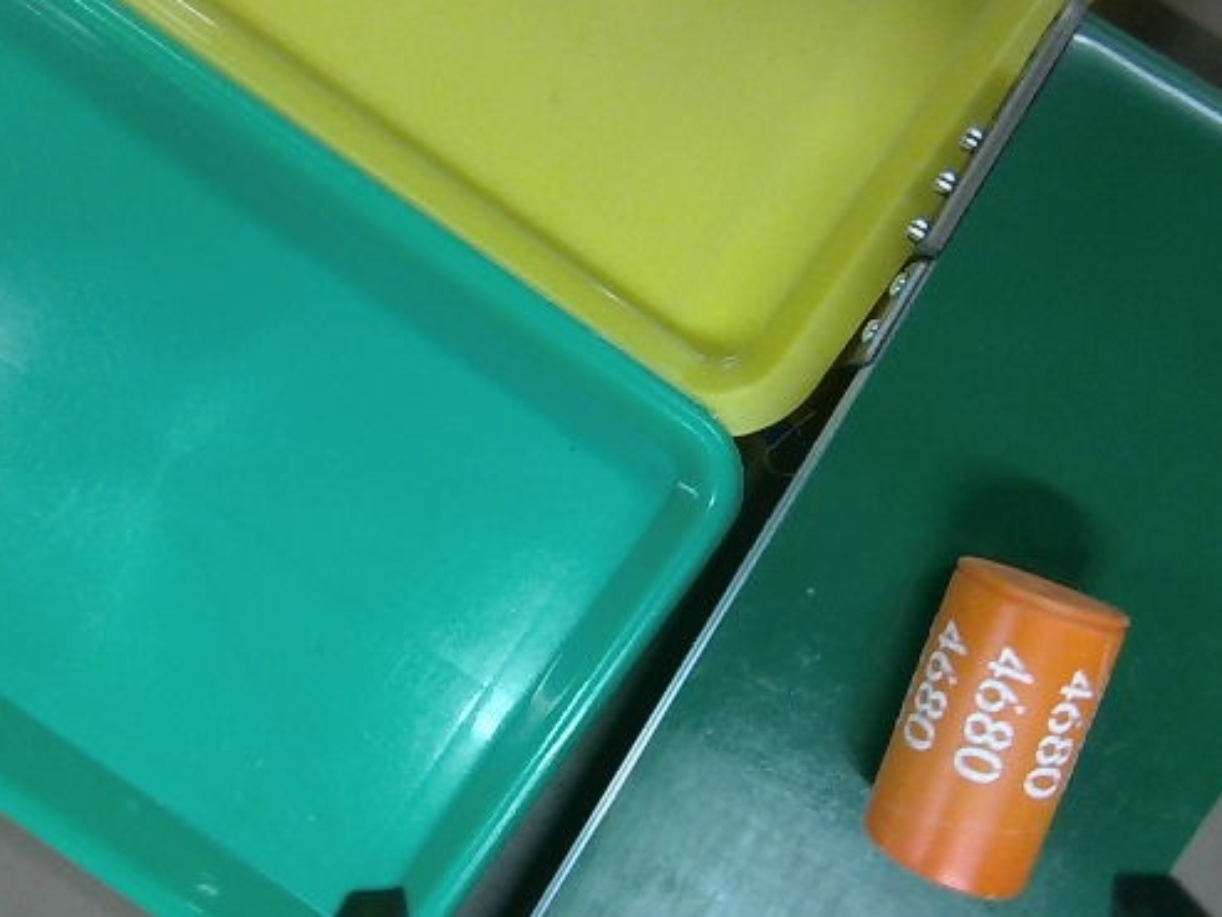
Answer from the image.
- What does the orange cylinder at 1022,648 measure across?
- 4 centimetres
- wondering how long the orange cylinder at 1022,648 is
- 8 centimetres
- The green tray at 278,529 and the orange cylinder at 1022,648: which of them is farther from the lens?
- the green tray
